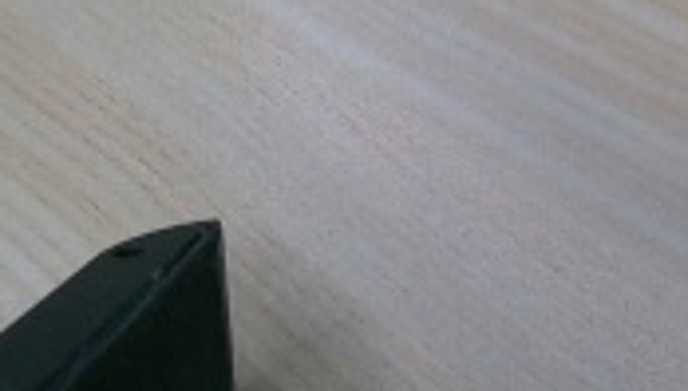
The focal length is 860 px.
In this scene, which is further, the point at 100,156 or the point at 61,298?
the point at 100,156

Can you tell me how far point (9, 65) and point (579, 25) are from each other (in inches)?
3.34

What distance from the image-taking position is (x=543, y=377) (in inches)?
3.98

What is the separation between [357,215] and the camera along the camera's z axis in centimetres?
11.6

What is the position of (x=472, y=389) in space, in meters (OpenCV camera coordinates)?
(0.016, 0.023, 0.102)

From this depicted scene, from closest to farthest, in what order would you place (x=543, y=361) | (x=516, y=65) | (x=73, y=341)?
(x=73, y=341) → (x=543, y=361) → (x=516, y=65)

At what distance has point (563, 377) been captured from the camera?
0.330ft

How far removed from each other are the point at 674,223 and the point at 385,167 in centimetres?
4.0

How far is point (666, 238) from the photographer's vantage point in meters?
0.107

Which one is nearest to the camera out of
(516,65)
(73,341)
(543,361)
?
(73,341)

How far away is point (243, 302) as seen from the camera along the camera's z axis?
11.3cm

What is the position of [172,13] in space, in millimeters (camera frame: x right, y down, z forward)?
(-25, -28, 138)

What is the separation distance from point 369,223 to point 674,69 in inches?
1.94

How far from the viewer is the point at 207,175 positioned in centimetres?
12.3

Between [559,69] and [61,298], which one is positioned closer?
[61,298]

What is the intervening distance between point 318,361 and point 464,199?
0.028 metres

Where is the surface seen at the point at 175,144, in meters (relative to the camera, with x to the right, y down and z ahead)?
(-0.023, -0.007, 0.126)

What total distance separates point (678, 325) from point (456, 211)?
0.032 m

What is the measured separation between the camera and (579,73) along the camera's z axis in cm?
12.1

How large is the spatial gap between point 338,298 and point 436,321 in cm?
1.3

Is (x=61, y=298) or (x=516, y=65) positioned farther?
(x=516, y=65)

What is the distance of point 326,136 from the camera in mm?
123

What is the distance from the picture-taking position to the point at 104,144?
5.05 inches
